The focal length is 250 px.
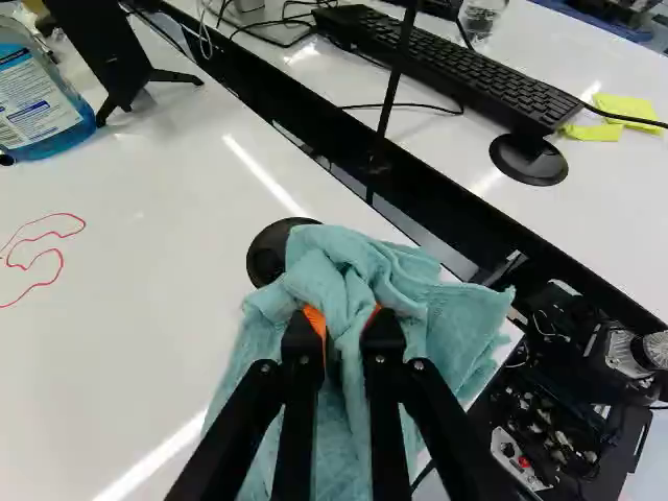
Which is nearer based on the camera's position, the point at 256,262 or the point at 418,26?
the point at 256,262

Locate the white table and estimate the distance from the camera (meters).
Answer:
[137, 271], 0.231 meters

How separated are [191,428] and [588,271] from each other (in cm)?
35.5

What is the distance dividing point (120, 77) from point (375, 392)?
40.0cm

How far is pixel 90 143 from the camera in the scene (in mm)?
315

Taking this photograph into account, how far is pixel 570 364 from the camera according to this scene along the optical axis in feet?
2.119

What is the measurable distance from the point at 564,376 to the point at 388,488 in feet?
2.827

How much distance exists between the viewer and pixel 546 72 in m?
0.384

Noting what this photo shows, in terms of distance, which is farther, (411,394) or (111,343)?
(111,343)

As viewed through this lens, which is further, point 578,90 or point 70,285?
point 578,90

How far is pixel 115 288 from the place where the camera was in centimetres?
22.3

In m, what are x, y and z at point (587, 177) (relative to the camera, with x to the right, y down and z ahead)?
(0.280, -0.095, 0.281)

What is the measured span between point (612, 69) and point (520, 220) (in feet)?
1.389

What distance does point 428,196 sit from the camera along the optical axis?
30.7 centimetres

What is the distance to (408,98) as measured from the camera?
0.349 meters

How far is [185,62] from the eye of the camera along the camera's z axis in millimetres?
411

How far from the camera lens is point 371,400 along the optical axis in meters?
0.108

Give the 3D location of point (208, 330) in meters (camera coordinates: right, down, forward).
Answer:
(-0.112, 0.058, 0.206)
